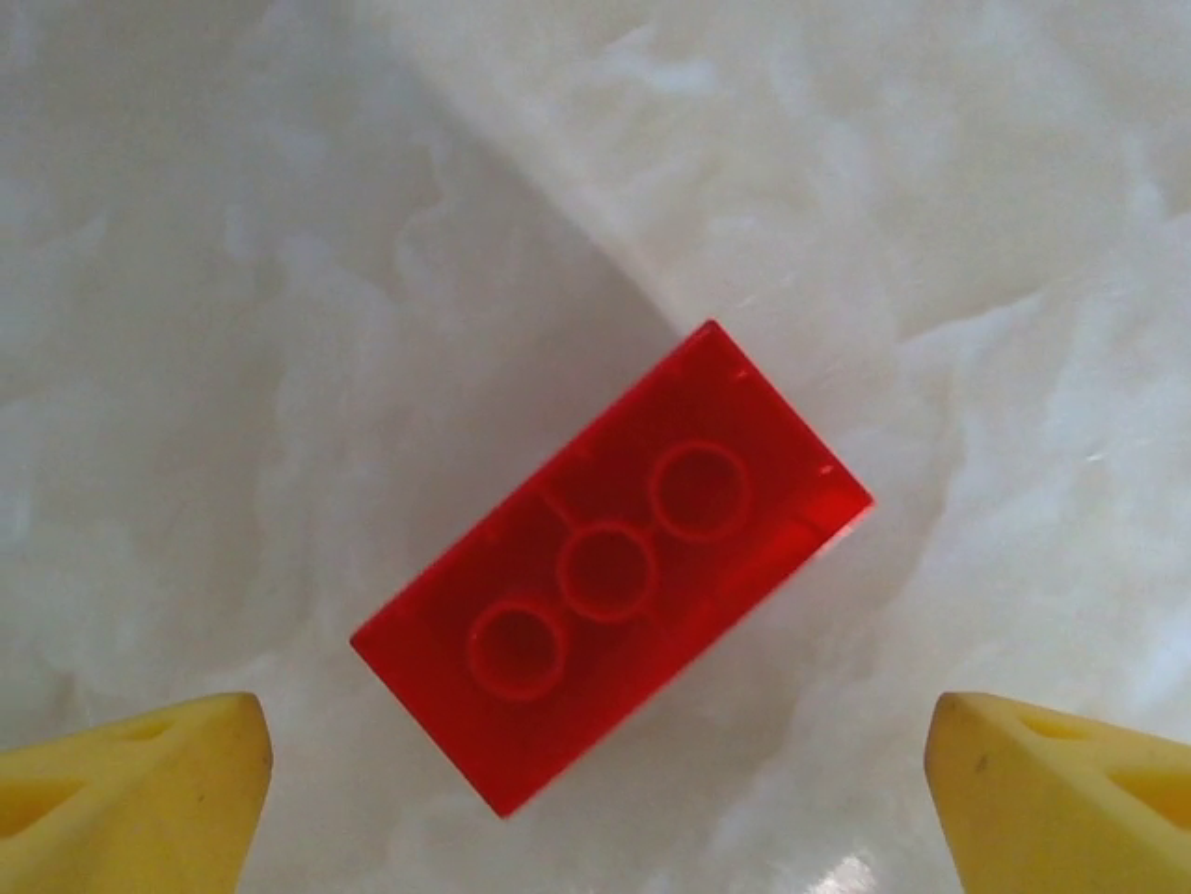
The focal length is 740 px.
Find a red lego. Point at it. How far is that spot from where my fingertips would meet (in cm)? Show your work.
Where the fingertips would meet: pixel (600, 731), depth ≈ 9.3 cm
Red lego: pixel (611, 567), depth ≈ 9.7 cm
Forward = object depth - fingertip depth = 9.7 - 9.3 = 0.4 cm
Right of the fingertips ≈ 0.1 cm
Down from the fingertips ≈ -2.0 cm
Straight-line distance = sqrt(forward^2 + right^2 + down^2) = sqrt(0.4^2 + 0.1^2 + (-2.0)^2) = 2.0 cm
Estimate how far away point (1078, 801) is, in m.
0.066
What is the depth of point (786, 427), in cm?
9.3
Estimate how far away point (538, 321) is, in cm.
11.8
